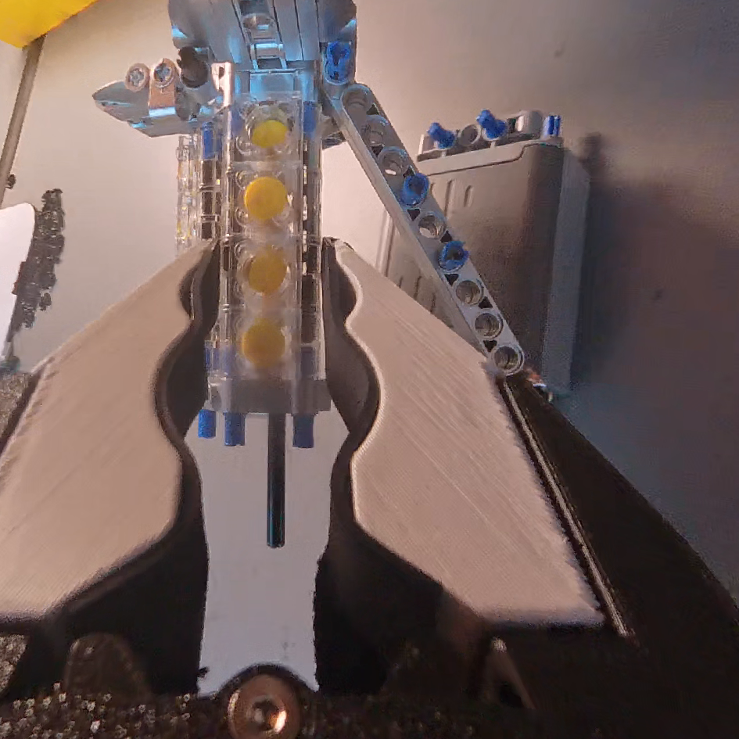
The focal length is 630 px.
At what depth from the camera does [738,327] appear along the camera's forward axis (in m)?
0.172

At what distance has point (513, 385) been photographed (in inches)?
3.90

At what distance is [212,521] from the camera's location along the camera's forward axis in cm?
26.4

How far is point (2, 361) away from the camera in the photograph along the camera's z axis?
1.304ft

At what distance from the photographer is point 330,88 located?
0.465 feet

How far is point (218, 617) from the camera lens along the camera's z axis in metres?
0.253

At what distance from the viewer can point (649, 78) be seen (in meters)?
0.194

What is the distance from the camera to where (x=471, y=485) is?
82 mm

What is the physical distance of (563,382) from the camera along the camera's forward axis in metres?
0.186
